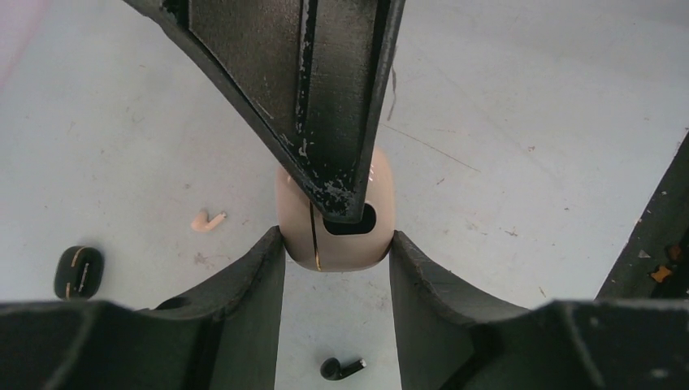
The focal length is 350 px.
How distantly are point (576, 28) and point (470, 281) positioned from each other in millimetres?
188

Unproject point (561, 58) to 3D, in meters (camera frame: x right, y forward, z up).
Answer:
(0.147, 0.237, 0.094)

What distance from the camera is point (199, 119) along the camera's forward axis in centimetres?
34.0

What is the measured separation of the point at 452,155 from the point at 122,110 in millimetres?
357

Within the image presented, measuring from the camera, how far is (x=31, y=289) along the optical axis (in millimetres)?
377

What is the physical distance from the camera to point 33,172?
417mm

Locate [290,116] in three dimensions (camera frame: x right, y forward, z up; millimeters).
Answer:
(-16, 99, 23)

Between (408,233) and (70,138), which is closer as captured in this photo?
(408,233)

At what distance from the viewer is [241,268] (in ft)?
0.330

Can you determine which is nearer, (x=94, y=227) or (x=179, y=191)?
(x=179, y=191)

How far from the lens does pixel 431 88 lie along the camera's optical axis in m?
0.264

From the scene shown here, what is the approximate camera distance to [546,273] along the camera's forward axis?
0.709 feet

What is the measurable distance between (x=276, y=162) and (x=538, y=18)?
0.226 meters

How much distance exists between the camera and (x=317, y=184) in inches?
4.29

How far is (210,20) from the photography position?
0.086 m

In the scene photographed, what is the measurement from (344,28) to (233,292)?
0.235ft

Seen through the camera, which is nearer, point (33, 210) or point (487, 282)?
point (487, 282)

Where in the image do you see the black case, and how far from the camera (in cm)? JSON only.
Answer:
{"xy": [79, 272], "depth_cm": 32.7}
